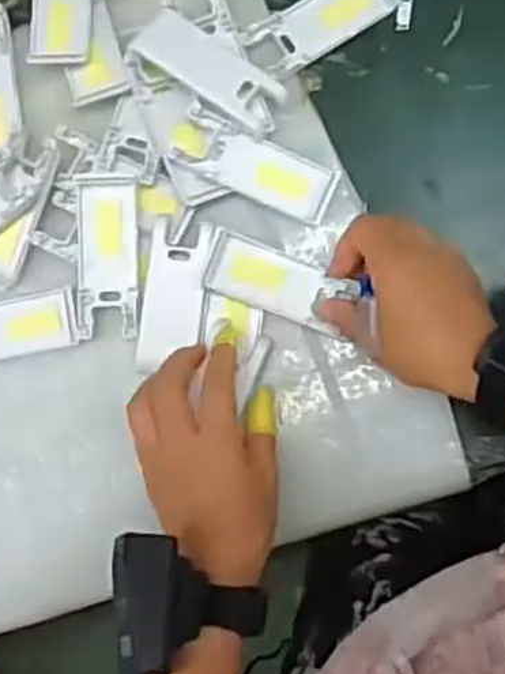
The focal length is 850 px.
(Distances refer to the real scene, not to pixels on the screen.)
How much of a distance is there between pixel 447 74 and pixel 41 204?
0.923ft

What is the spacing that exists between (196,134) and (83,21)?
110 millimetres

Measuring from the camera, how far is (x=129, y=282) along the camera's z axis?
0.551 meters

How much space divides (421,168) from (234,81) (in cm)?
13.5

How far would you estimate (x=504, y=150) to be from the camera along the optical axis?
1.807 feet

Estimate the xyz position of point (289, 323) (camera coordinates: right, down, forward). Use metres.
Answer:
(0.025, -0.010, 0.554)

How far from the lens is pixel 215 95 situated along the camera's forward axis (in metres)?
0.538

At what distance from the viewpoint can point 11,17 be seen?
0.569 meters

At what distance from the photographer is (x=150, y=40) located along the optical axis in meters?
0.531

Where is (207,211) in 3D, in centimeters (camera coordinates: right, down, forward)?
(-2.8, -8.2, 54.9)

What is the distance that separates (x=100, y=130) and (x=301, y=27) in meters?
0.151

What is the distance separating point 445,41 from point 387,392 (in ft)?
0.781

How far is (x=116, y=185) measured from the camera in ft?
1.799

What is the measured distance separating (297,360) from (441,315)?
122 mm

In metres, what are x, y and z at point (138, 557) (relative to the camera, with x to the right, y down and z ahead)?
(-0.059, 0.115, 0.461)

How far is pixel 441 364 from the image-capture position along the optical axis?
0.460m

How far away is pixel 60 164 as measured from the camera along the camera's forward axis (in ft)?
1.817

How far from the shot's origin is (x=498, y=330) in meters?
0.464
